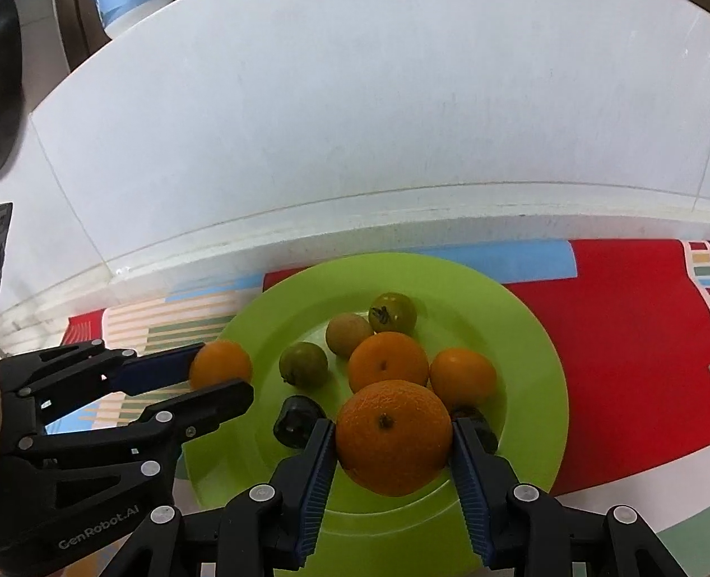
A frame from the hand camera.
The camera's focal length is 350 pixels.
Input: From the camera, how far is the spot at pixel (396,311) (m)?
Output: 0.200m
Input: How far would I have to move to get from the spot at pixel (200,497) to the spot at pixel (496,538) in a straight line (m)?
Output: 0.154m
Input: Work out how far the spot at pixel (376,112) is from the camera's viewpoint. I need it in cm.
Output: 20.4cm
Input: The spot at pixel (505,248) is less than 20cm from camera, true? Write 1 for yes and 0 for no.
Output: 0
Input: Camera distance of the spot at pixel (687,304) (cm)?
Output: 17.8cm
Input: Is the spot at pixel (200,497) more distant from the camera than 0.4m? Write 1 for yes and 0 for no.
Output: 0
